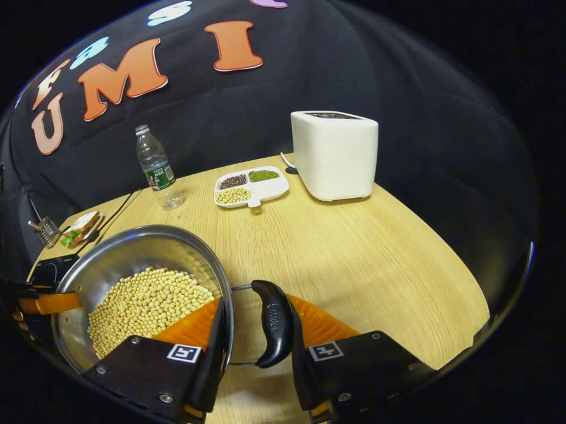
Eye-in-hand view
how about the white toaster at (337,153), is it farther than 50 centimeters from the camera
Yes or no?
No
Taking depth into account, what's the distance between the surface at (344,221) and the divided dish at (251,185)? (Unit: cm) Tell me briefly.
Looks like 21.2 centimeters.
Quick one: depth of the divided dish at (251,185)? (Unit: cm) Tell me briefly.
40.0 centimeters.
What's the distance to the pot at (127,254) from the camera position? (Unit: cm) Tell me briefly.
It's roughly 18.9 centimeters from the lens.
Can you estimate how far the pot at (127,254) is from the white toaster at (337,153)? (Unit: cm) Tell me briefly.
My estimate is 35.8 centimeters.
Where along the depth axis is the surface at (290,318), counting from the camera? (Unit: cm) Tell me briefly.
The depth is 10.1 centimeters.
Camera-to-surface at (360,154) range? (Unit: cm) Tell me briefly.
Roughly 28.3 centimeters.
